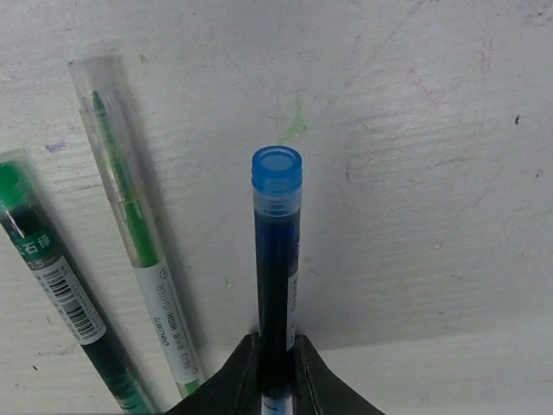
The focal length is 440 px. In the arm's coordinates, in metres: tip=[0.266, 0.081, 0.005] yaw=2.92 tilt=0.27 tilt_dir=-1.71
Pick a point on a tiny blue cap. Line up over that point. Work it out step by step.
Tiny blue cap: at (275, 162)
Where the gripper would land: (276, 322)
Error right in the picture ~ 0.001 m
Error up in the picture ~ 0.068 m
Picture right, in the arm's axes = (cos(yaw), sin(yaw)) = (cos(2.92), sin(2.92)) = (-0.976, 0.220)
Picture up, in the arm's axes = (-sin(yaw), cos(yaw)) = (-0.220, -0.976)
Move = error right * picture right + error up * picture up = 0.001 * (-0.976, 0.220) + 0.068 * (-0.220, -0.976) = (-0.016, -0.066) m
Goal = tip + move = (0.266, 0.081) + (-0.016, -0.066) = (0.250, 0.015) m
Distance to move = sqrt((-0.016)**2 + (-0.066)**2) = 0.068 m
Lined up already (within 0.02 m)? 0.068 >= 0.02, so no
